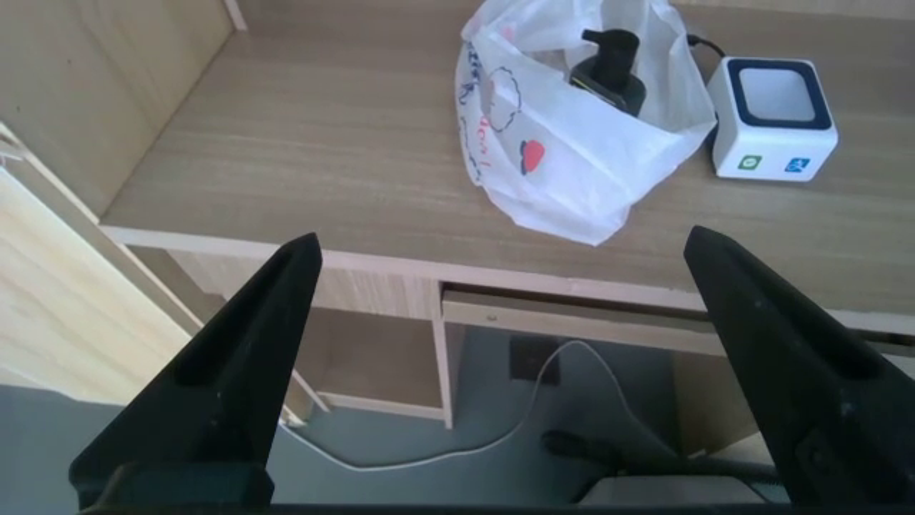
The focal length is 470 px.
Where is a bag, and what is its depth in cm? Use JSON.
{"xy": [572, 143], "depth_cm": 34.8}
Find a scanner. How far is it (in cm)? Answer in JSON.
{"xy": [775, 119], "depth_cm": 42.8}
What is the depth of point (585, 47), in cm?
52.8
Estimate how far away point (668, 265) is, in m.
0.409
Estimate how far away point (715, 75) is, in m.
0.464
